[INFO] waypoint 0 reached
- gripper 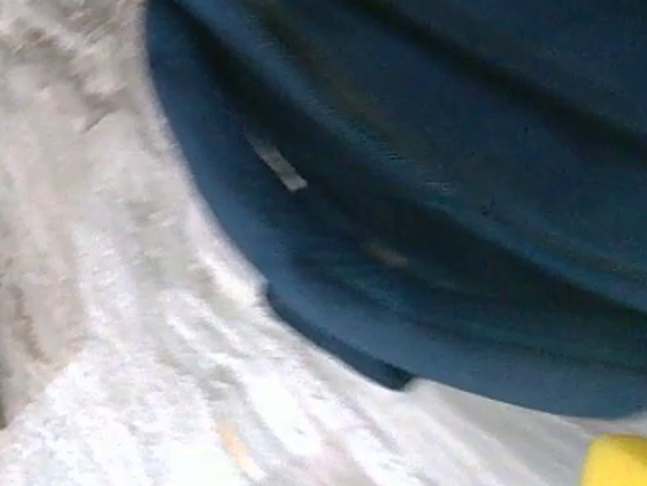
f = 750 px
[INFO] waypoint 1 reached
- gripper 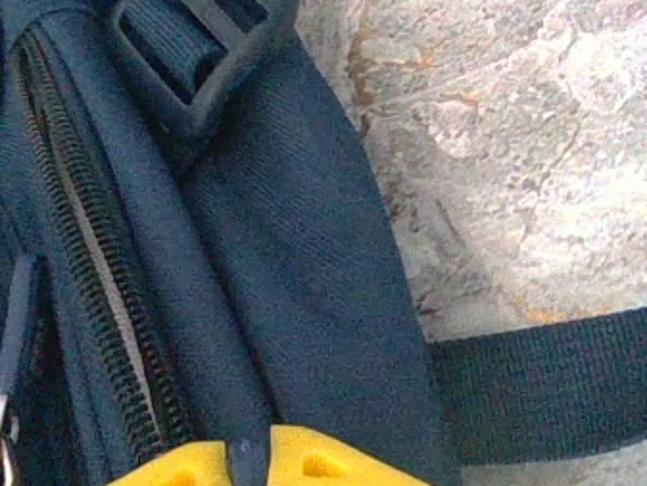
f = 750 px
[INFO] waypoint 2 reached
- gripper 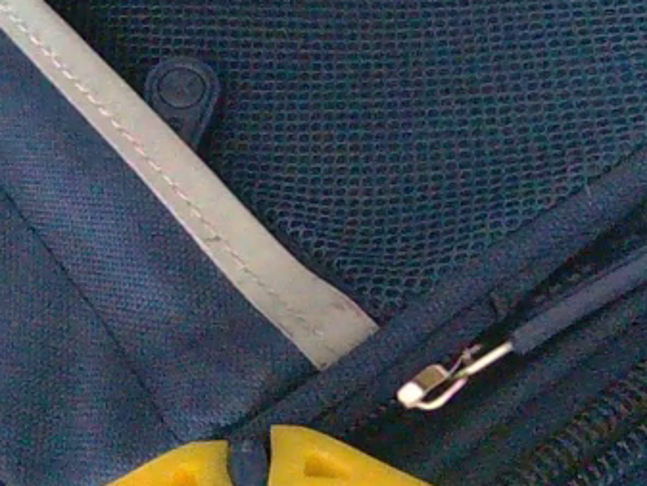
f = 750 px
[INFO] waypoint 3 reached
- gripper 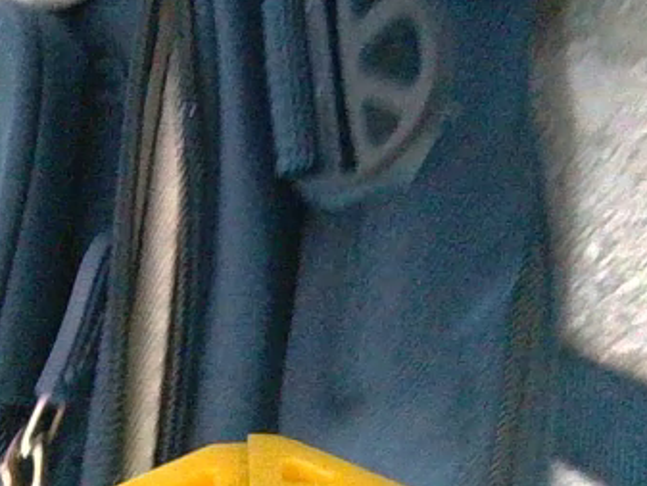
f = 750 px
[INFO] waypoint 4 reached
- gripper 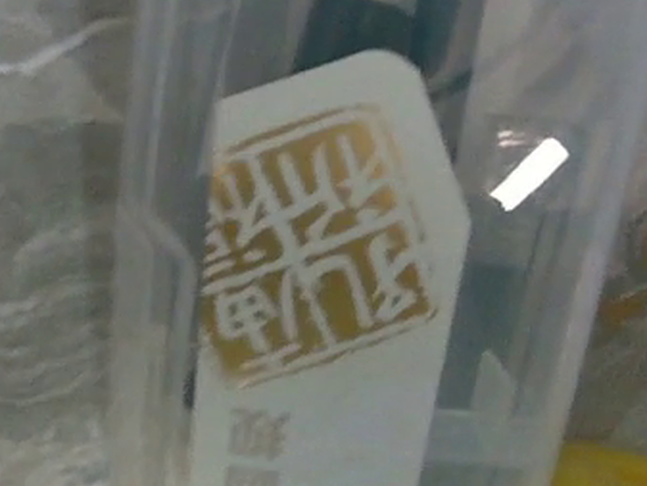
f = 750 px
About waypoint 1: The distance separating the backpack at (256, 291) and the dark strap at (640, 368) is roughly 67 mm.
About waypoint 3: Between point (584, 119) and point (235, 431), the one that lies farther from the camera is point (584, 119).
